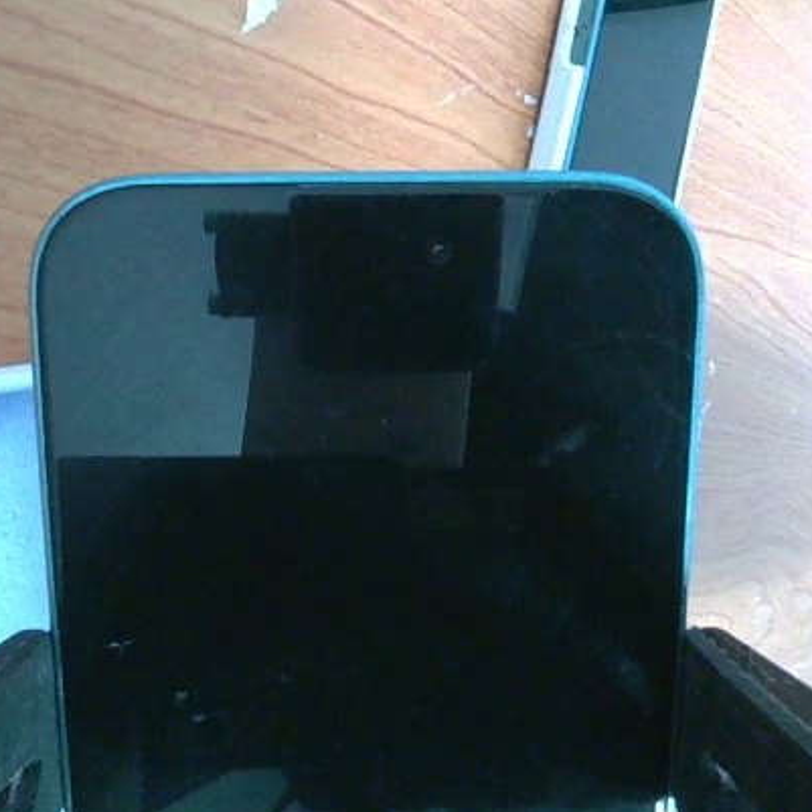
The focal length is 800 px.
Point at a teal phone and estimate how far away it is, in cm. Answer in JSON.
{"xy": [363, 489], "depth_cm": 8.6}
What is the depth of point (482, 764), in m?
0.089
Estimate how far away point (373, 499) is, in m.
0.086
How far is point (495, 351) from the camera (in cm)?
8.4
